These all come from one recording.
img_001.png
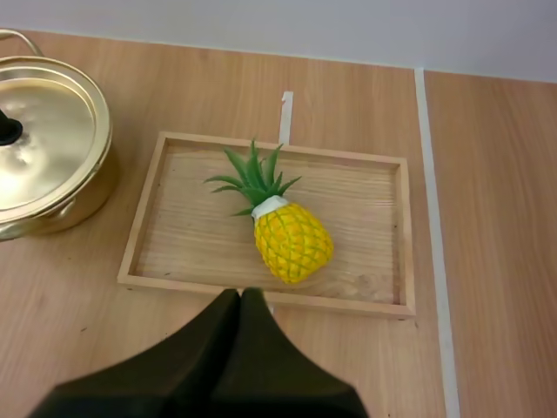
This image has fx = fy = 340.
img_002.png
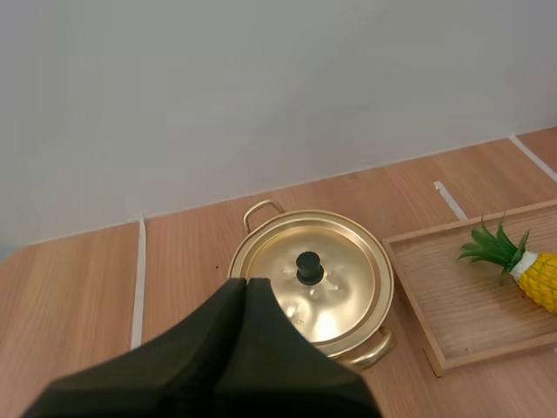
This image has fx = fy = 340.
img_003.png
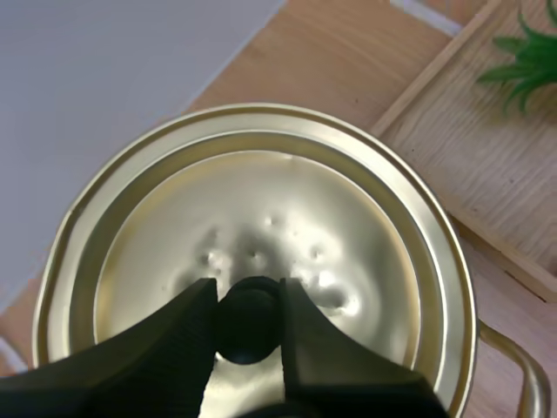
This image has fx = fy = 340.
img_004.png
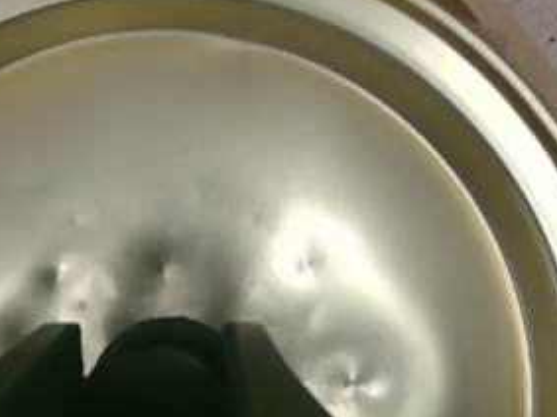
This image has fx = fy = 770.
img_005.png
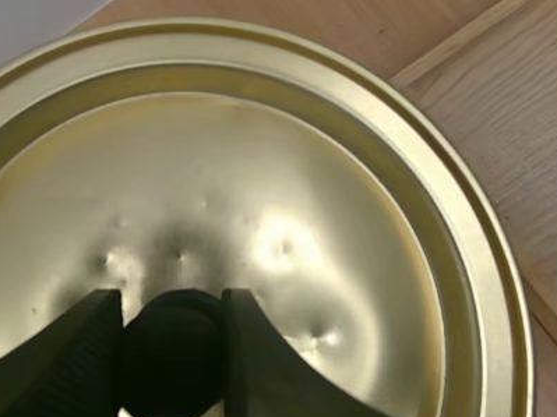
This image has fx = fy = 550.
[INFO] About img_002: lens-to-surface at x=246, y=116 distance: 16.8 inches
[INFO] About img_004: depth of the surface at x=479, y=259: 5.8 inches
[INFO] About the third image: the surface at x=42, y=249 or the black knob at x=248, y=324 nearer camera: the black knob at x=248, y=324
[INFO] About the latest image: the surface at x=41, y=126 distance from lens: 5.7 inches
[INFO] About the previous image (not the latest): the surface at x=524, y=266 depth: 5.7 inches
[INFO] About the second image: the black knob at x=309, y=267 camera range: 12.8 inches
